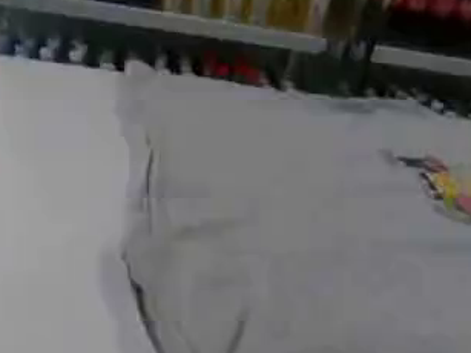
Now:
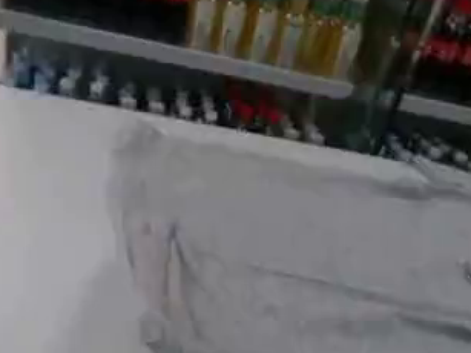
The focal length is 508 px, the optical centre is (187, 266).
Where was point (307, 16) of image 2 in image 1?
out of view
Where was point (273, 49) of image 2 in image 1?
[246, 7]
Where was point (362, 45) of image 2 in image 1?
out of view
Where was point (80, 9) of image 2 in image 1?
out of view
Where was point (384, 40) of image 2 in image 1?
out of view
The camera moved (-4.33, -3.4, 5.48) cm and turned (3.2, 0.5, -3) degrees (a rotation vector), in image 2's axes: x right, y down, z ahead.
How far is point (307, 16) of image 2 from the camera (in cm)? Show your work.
In image 1: out of view, so can't triangulate
Depth ~ 117.2 cm
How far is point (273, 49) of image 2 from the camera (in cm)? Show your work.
In image 1: (246, 7)
Lens distortion: small
Corrected for the turn = (246, 7) rotated by (-3.2, -0.5, 3) degrees = (252, 45)
Parallax in x = 252 - 273 = -21 px
Pixels from centre = 252 - 187 = 65 px
Depth = (focal length * move right - pixels from centre * move ahead) / parallax = (508 * (-4.33) - 65 * 5.48) / (-21) = (-2199.64 - 356.2) / (-21) = -2555.84 / (-21) = 121.7 cm
